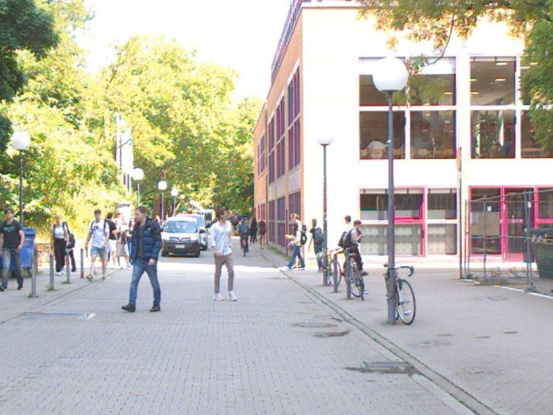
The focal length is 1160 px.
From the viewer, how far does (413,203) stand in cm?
5319

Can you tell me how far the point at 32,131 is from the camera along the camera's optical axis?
135 ft

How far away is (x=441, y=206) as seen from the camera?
4779cm

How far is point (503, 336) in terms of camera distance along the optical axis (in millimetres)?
15486

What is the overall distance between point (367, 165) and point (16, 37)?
17596 mm

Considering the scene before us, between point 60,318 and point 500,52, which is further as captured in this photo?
point 500,52

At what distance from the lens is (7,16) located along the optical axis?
94.8ft

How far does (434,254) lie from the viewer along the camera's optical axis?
43221mm

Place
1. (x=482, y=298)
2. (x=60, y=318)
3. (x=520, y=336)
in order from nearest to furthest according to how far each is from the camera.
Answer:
(x=520, y=336) → (x=60, y=318) → (x=482, y=298)

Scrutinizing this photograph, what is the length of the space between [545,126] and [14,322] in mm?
11254

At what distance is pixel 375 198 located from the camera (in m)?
52.7

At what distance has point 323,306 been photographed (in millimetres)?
22462

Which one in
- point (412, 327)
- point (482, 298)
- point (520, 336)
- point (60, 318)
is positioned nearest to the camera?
point (520, 336)

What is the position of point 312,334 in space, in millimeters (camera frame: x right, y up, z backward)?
(521, -1757, -16854)

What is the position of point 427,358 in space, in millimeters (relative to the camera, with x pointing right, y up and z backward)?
(1732, -1654, -13373)

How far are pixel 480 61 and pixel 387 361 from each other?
112ft

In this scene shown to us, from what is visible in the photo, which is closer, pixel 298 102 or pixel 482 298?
pixel 482 298

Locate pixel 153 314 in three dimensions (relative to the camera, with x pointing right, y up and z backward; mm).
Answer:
(-2147, -1782, -20151)

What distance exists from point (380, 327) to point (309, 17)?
27.0 m

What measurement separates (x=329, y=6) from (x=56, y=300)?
22374 millimetres

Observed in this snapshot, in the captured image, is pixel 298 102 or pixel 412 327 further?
pixel 298 102

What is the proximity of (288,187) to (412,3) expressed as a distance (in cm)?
2434

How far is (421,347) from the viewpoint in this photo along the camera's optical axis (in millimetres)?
14605
